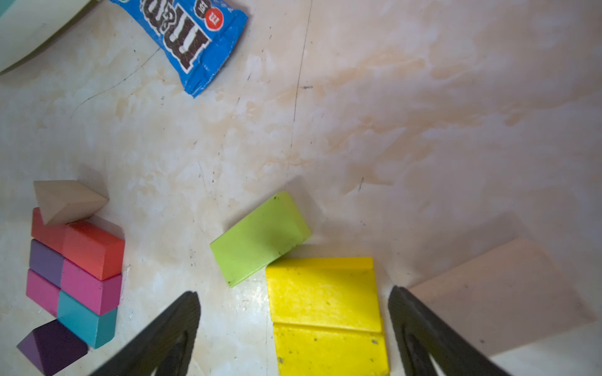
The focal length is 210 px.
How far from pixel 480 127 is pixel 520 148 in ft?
0.061

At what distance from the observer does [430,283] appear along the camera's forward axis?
10.9 centimetres

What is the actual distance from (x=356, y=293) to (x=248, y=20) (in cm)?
17.3

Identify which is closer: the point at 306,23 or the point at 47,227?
the point at 306,23

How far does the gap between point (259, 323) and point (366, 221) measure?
0.323 feet

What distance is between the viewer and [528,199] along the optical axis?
97 mm

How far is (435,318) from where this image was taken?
0.238 feet

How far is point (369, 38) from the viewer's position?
11.9 centimetres

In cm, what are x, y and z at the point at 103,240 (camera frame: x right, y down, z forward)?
(-16.5, 4.8, 18.3)

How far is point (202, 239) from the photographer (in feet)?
0.528

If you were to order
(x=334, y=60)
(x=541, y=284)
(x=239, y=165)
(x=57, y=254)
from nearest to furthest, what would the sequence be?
1. (x=541, y=284)
2. (x=334, y=60)
3. (x=239, y=165)
4. (x=57, y=254)

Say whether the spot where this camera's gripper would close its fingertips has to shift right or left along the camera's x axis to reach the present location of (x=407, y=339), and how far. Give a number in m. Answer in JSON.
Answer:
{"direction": "right", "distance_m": 0.045}

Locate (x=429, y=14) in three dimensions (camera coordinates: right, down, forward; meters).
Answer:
(0.070, -0.080, 0.109)

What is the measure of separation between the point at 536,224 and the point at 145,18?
26.8 cm

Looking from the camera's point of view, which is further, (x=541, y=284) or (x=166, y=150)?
(x=166, y=150)

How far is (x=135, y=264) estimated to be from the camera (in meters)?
0.186

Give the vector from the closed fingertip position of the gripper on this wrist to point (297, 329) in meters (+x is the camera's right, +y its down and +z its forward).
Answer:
(0.002, 0.027, 0.022)

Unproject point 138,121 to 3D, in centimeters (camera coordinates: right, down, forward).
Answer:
(-13.5, -4.8, 18.4)

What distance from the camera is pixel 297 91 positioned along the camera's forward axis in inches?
5.27

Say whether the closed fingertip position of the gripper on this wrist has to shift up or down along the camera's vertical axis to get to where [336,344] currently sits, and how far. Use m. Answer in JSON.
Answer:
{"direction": "down", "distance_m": 0.029}

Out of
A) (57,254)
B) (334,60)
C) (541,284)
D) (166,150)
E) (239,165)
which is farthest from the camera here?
(57,254)

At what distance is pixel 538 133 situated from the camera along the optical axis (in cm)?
9.5

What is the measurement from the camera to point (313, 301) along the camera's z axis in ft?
0.374

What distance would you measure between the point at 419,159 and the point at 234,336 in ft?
0.534

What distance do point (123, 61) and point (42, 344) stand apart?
24.9 centimetres

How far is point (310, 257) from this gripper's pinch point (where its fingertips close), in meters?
0.039

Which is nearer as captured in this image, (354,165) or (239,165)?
(354,165)
